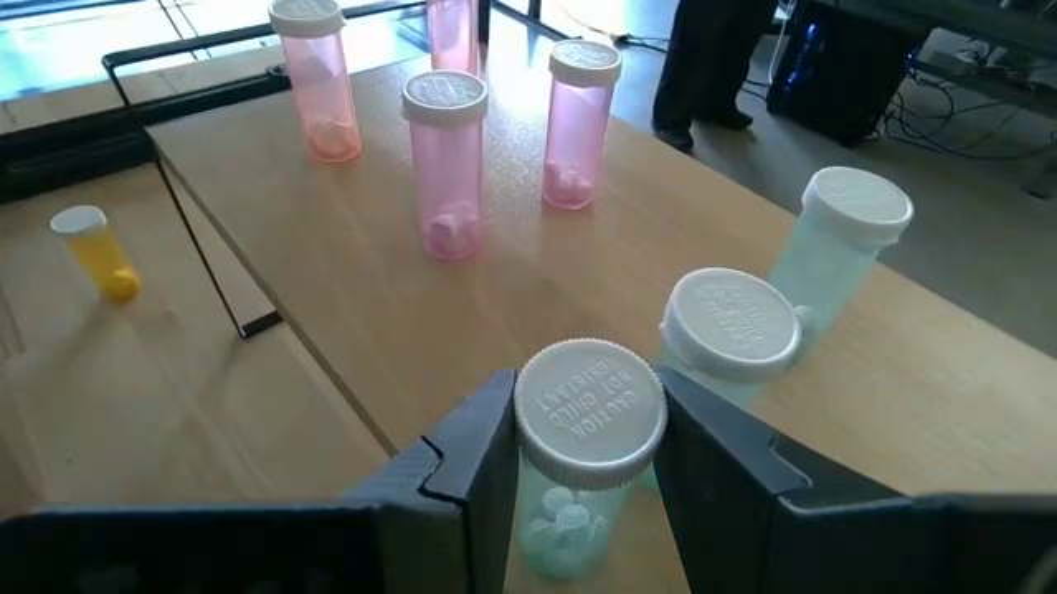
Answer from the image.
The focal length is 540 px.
(1) If the camera were level and pointing due north, would the orange bottle @ 94,249 be toward the west or east?
Solution: West.
(2) With fake shallow focus locked on the nearest part of the scene, which of the orange bottle @ 94,249 or the teal bottle @ 577,471 would look crisper?
Solution: The teal bottle.
(3) Sweeping the teal bottle @ 577,471 closer to the orange bottle @ 94,249: fingers go on which side of the teal bottle @ 577,471, left or right, in the camera view?
Solution: Right.
(4) If you set aside whichever of the orange bottle @ 94,249 and the teal bottle @ 577,471 is farther from the camera, is the orange bottle @ 94,249 what remains?
Solution: No.
